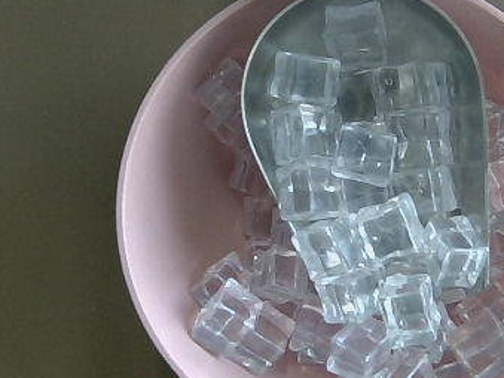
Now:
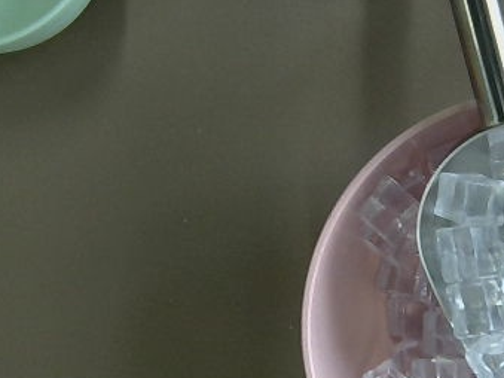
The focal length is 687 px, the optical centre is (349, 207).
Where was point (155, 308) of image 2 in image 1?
[10, 200]
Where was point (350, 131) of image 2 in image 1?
hidden
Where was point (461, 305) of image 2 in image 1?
[290, 187]
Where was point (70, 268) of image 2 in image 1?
out of view
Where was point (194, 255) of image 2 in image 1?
[52, 147]
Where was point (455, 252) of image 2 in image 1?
[287, 132]
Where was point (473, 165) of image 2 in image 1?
[305, 41]
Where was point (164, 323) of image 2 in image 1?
[18, 215]
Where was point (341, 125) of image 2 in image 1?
hidden
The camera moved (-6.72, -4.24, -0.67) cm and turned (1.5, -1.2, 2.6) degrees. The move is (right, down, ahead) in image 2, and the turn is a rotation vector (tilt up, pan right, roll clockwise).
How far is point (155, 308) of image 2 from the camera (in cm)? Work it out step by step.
Match in image 1: (10, 200)
Lens distortion: small
Corrected for the turn = (10, 200) rotated by (-1.5, 1.2, -2.6) degrees = (28, 233)
Disparity in x = 28 - 155 = -127 px
Pixels from centre = 28 - 349 = -321 px
Depth = (focal length * move right - pixels from centre * move ahead) / disparity = (687 * (-6.72) - (-321) * (-0.67)) / (-127) = (-4616.64 - 215.07) / (-127) = -4831.71 / (-127) = 38.0 cm
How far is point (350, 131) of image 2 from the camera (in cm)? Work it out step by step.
Match in image 1: hidden, so can't triangulate
Depth ~ 38.8 cm
